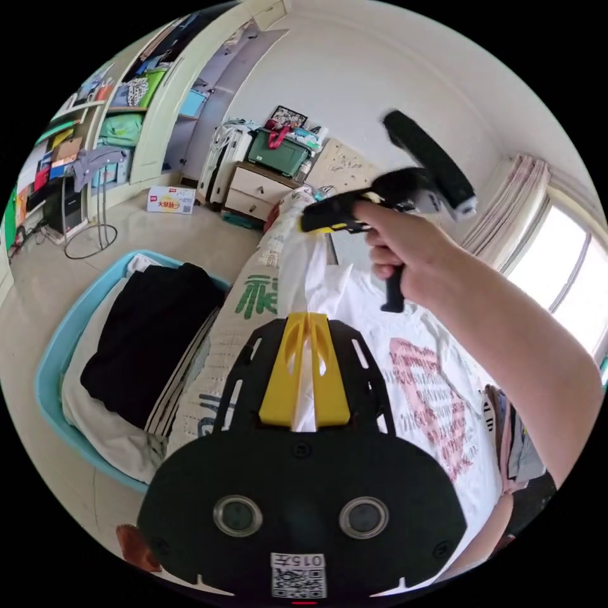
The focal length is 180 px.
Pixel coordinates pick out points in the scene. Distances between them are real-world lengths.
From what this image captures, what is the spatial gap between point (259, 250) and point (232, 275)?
2.398ft

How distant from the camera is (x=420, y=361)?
300 mm

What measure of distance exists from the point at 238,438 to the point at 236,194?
5.490 ft

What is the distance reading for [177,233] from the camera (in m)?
1.00

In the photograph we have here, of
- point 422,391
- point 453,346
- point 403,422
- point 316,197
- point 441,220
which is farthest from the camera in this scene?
point 441,220

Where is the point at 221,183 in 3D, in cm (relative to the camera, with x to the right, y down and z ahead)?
(-74.9, -111.7, 123.1)

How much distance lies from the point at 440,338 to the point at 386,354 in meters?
0.33

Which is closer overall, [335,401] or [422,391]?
[335,401]

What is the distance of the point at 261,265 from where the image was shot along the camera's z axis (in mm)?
327

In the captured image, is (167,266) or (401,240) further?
(167,266)

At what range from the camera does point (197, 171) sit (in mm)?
1494

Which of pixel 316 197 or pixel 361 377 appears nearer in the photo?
pixel 361 377

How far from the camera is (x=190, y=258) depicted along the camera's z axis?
3.076 feet

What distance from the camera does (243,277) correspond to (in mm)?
301

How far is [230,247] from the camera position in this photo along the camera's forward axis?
1192 millimetres

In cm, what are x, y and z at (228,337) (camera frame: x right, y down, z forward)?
(-8.7, 3.2, 18.8)

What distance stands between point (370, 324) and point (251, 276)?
0.731 ft

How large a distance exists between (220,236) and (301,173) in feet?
3.30

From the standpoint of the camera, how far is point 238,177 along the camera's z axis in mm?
1150

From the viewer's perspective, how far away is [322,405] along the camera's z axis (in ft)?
0.21

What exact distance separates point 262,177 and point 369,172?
46.48 inches

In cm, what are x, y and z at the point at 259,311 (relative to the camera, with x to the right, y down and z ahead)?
(-6.1, 0.2, 22.6)

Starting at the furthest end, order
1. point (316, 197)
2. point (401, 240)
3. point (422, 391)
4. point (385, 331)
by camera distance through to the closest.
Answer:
point (316, 197)
point (385, 331)
point (422, 391)
point (401, 240)
